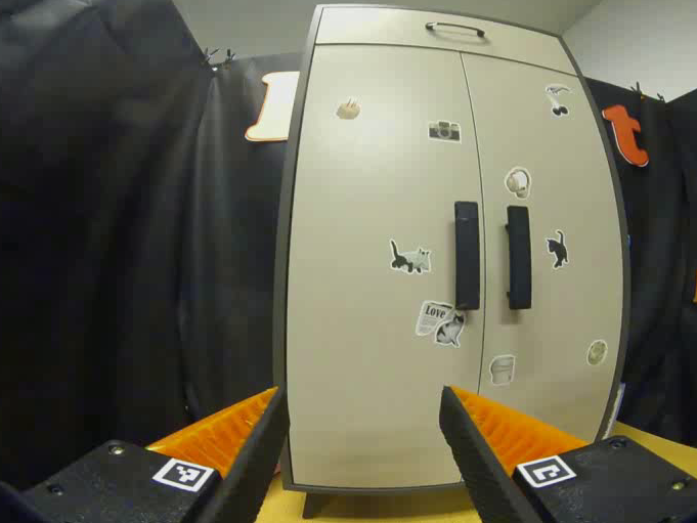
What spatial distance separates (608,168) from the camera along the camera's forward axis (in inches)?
15.23

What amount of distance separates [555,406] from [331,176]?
476 mm

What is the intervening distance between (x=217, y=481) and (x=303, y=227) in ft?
1.15

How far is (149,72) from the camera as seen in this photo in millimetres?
544

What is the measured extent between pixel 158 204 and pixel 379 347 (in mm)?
661

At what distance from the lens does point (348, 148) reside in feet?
1.33

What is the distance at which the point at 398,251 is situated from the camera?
1.291 feet

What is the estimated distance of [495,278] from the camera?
0.38m

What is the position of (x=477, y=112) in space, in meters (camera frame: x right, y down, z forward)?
(0.184, -0.245, 0.408)

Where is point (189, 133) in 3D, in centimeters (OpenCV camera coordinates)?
(-46.2, -40.8, 80.7)

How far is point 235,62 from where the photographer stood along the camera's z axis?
88.7cm

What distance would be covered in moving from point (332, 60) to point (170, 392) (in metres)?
0.92

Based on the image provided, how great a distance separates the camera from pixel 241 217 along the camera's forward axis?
828 mm

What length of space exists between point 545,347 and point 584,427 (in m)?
0.19

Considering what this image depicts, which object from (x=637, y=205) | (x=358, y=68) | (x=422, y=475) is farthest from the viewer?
(x=637, y=205)

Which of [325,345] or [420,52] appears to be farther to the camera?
[420,52]

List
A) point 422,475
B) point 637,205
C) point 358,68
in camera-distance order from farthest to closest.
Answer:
point 637,205
point 358,68
point 422,475

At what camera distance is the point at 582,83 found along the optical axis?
404mm

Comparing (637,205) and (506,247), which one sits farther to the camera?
(637,205)

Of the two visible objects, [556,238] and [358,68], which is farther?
[358,68]

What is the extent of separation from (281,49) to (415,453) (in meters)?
1.28

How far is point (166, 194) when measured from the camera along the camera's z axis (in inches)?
29.09

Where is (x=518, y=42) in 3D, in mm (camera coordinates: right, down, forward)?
(311, -465, 425)
